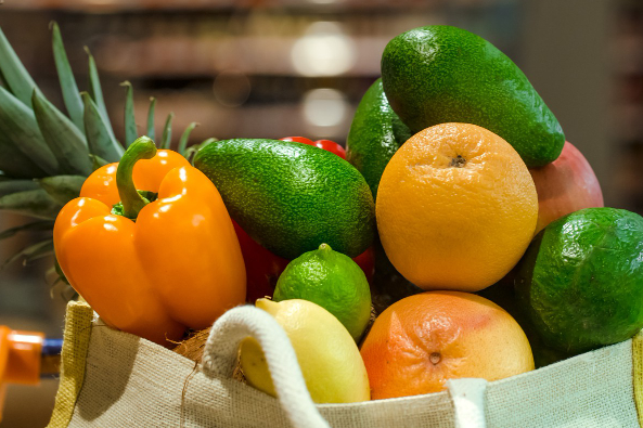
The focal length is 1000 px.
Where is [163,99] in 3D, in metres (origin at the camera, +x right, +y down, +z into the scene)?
(-1.14, -0.83, 7.22)

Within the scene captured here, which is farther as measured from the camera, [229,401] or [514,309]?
[514,309]

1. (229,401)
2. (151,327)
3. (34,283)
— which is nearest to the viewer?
(229,401)

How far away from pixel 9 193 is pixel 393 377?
44 cm

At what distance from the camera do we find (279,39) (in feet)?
23.8

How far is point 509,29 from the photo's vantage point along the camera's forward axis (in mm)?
3331

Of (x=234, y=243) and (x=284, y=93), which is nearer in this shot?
(x=234, y=243)

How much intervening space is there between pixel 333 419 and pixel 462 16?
11.8 feet

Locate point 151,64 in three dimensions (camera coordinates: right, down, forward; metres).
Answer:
(-1.24, -1.09, 7.33)

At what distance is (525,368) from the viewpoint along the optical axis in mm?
692

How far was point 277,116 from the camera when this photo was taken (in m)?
7.27

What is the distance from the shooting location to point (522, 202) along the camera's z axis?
705 millimetres

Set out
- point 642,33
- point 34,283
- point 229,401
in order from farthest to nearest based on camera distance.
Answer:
point 642,33
point 34,283
point 229,401

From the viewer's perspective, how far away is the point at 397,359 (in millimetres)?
679

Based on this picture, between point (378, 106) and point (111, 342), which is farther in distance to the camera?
point (378, 106)

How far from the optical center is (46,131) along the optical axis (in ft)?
2.98

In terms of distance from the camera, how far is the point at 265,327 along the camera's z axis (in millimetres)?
579

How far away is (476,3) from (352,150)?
3130 mm

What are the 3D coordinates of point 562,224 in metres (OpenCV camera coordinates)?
(0.18, 0.01, 0.72)

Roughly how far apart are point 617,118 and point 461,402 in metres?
6.78

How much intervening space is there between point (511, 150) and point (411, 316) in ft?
0.47

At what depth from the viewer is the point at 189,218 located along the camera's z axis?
0.71 metres

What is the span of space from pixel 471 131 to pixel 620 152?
6.83 meters
